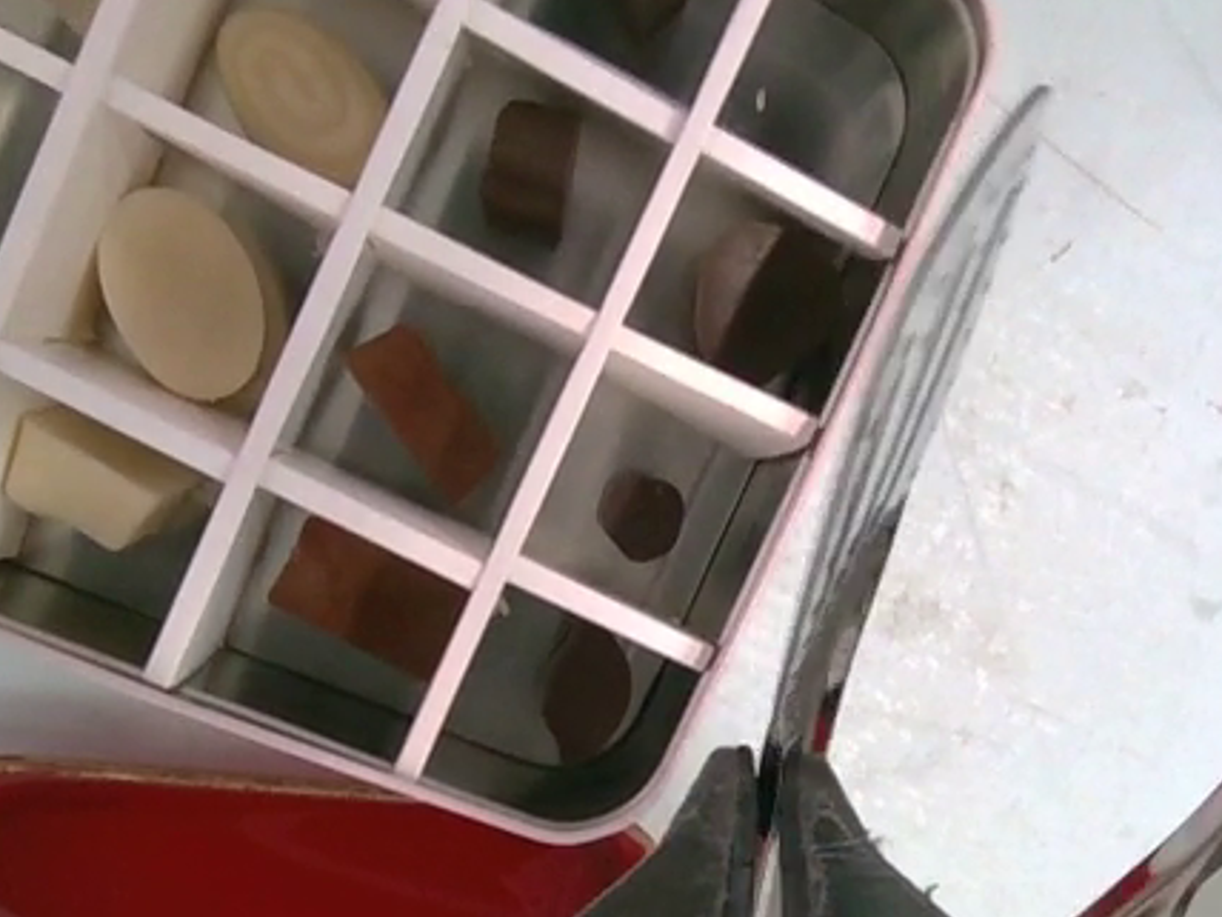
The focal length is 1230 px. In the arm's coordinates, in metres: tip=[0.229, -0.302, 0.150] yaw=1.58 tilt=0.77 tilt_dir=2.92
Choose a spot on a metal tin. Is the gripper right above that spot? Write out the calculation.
Metal tin: pixel (937, 58)
Going straight down, the gripper lands at: (673, 658)
Gap right in the image ≈ 0.057 m
Gap up in the image ≈ 0.116 m
Image right, in the arm's axes = (cos(yaw), sin(yaw)) = (cos(1.58), sin(1.58)) = (-0.009, 1.000)
Image up, in the arm's axes = (-sin(yaw), cos(yaw)) = (-1.000, -0.009)
Move = gap right · image right + gap up · image up = 0.057 · (-0.009, 1.000) + 0.116 · (-1.000, -0.009) = (-0.117, 0.056) m
Target = tip + move = (0.229, -0.302) + (-0.117, 0.056) = (0.112, -0.246) m
Distance to move = √((-0.117)² + 0.056²) = 0.130 m
Lined up (within 0.02 m)? 0.130 ≥ 0.02, so no
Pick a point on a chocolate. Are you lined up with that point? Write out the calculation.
Chocolate: pixel (189, 289)
Going straight down, the gripper lands at: (673, 658)
Gap right in the image ≈ -0.088 m
Gap up in the image ≈ 0.070 m
Image right, in the arm's axes = (cos(yaw), sin(yaw)) = (cos(1.58), sin(1.58)) = (-0.009, 1.000)
Image up, in the arm's axes = (-sin(yaw), cos(yaw)) = (-1.000, -0.009)
Move = gap right · image right + gap up · image up = -0.088 · (-0.009, 1.000) + 0.070 · (-1.000, -0.009) = (-0.069, -0.089) m
Target = tip + move = (0.229, -0.302) + (-0.069, -0.089) = (0.160, -0.391) m
Distance to move = √((-0.069)² + (-0.089)²) = 0.113 m
Lined up (within 0.02 m)? 0.113 ≥ 0.02, so no
